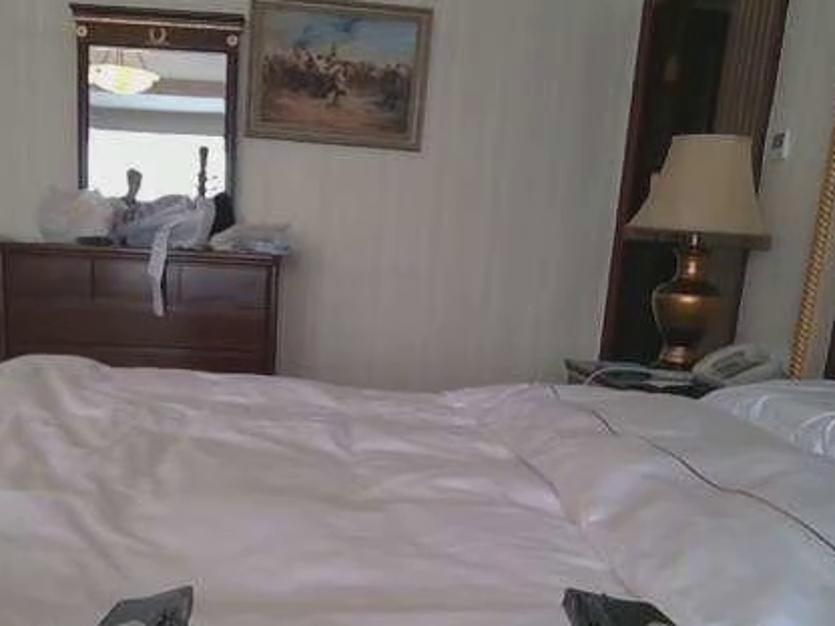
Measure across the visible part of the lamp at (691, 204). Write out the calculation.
True span ≈ 57.3 cm
Edges: (680, 137), (712, 319)
Apparent span = √((712 - 680)² + (319 - 137)²) = 185 px
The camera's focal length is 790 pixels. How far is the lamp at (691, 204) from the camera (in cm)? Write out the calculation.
Distance from the camera = focal length × true span / apparent span = 790 × 57.3 / 185 = 244.7 cm
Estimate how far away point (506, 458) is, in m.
1.287
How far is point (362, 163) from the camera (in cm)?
366.3
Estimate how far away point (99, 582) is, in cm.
73.5
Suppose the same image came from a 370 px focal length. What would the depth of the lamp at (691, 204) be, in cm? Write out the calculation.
Distance from the camera = focal length × true span / apparent span = 370 × 57.3 / 185 = 114.6 cm
